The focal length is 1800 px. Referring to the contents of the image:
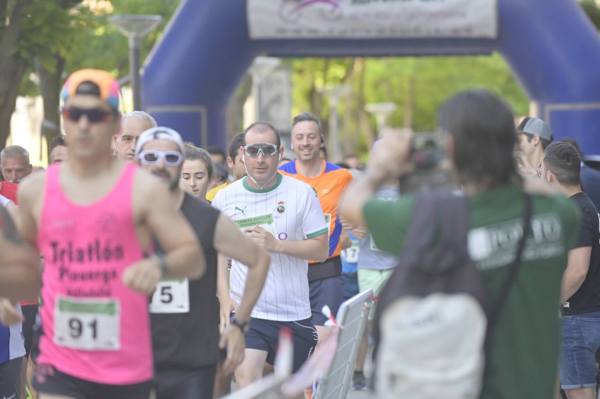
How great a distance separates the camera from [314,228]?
1146cm

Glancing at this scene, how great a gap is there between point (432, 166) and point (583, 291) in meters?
5.67

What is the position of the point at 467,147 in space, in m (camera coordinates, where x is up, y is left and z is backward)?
(0.16, -0.51, -5.50)

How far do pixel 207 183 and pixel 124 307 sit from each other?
17.9ft

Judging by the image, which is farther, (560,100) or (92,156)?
(560,100)

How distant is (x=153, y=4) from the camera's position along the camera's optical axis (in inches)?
1715

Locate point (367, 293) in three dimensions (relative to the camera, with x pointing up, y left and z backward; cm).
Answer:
(-52, -38, -1005)

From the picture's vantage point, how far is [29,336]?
12.6m

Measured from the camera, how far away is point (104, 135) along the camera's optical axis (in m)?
6.48

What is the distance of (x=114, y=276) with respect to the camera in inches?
247

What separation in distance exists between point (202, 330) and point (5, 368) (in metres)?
1.89

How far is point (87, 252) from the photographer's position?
6.26 metres

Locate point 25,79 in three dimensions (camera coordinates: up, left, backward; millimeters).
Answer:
(2752, 6292, -41406)

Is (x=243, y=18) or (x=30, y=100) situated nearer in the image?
(x=243, y=18)

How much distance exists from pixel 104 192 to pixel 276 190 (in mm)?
5281

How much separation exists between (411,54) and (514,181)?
2210cm

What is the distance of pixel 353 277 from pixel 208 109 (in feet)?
26.1

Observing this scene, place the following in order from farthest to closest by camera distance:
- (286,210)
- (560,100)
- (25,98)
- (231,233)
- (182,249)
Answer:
1. (25,98)
2. (560,100)
3. (286,210)
4. (231,233)
5. (182,249)

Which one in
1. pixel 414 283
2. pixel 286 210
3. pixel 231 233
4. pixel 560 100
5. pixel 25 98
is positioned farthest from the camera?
pixel 25 98

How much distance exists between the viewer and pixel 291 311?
11.3 metres

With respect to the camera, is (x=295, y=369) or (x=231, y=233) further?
(x=295, y=369)

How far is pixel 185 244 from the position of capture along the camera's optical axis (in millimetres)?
6367

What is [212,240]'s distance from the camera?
7930 millimetres
